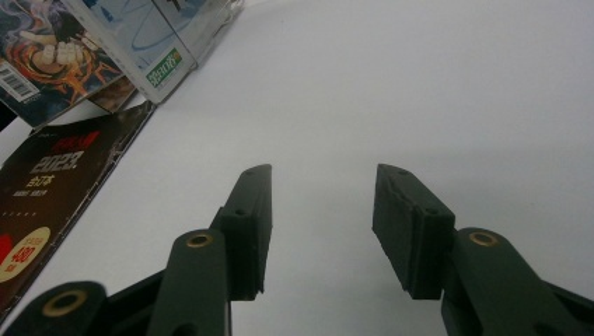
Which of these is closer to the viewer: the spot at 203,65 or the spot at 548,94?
spot at 548,94
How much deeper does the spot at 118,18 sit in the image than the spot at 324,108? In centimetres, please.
6.1
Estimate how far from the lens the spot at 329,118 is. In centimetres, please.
19.4
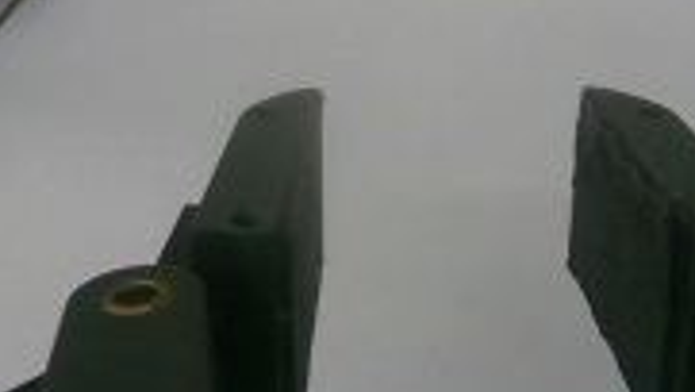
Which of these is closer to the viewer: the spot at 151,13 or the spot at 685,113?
spot at 685,113
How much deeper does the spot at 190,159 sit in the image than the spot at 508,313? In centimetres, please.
6.3
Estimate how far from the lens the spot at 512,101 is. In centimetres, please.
22.0
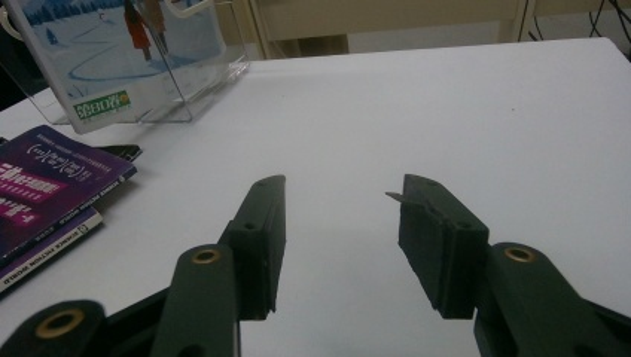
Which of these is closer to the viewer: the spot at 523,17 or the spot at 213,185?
spot at 213,185
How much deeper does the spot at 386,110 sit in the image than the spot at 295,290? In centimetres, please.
12.0
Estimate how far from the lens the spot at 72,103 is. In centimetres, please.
27.0
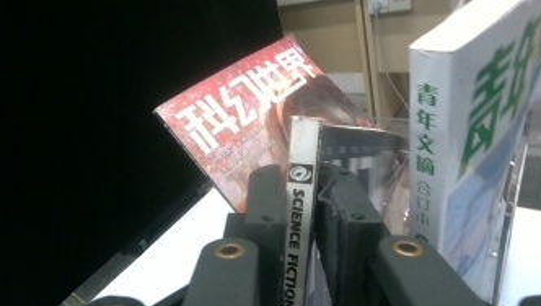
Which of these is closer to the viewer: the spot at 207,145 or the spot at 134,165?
spot at 207,145
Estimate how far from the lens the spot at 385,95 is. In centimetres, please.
177.1
